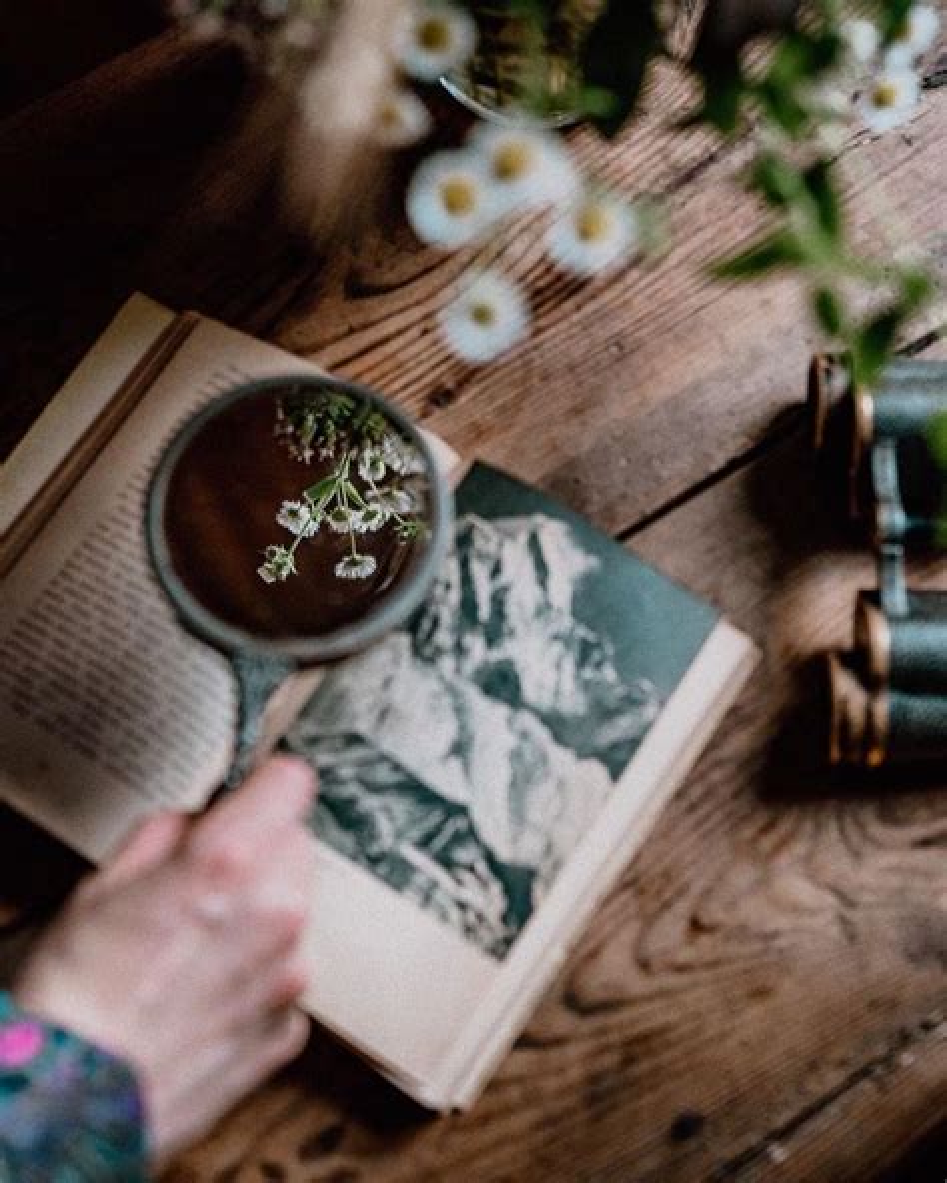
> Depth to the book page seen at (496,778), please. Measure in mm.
Roughly 708 mm.
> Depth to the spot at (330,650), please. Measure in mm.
Roughly 700 mm.
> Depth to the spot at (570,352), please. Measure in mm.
Roughly 758 mm.
